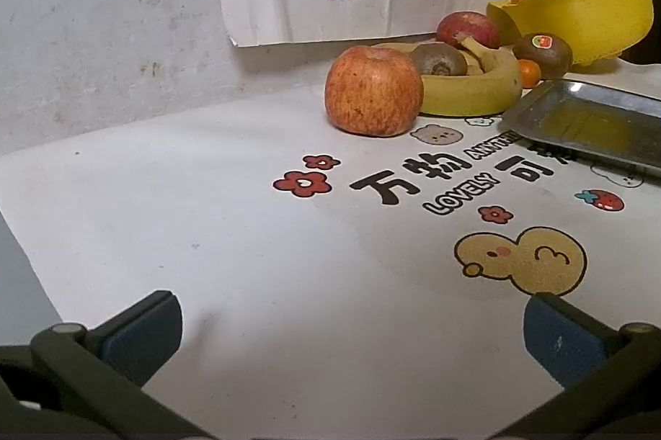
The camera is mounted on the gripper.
Query: What 3D move in camera directions (left/right, up/down, forward/back) takes the apple located at (374, 88) to the position of the yellow bowl located at (602, 6)? No need to be exact.
Result: Right 10 inches / up 5 inches / forward 7 inches.
Query: Is the apple located at (374, 88) too broad to fit between fingers with a 4 inches opening? Write 1 for yes and 0 for no.
Result: 0
